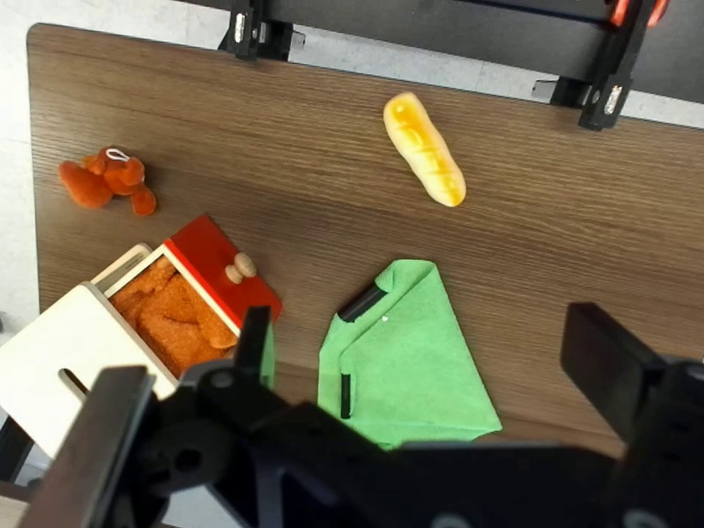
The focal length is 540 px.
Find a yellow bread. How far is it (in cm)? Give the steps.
Pixel: (419, 144)
Edges: (392, 98), (456, 204)
Size in the image = √((456 − 392)² + (204 − 98)²) = 124 px
Real size ≈ 9.7 cm
Distance = focal length × real size ÷ size in the image = 540 × 9.7 ÷ 124 = 42.2 cm
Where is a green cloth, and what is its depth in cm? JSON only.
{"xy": [419, 400], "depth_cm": 51.5}
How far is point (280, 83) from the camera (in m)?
0.44
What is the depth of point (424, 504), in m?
0.07
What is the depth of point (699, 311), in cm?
44.6
